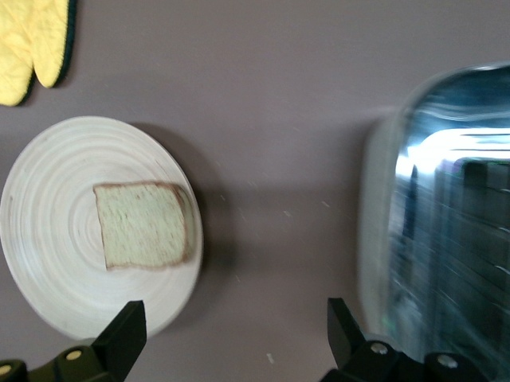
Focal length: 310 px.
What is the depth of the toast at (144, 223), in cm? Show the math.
Real size ≈ 11.8 cm
Opposite edges: (143, 181), (147, 269)
Size in pixels = √((147 - 143)² + (269 - 181)²) = 88 px
Depth = focal length · real size / size in pixels = 310 · 11.8 / 88 = 41.6 cm
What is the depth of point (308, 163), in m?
0.372
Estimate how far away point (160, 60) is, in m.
0.404
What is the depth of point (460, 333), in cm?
20.5
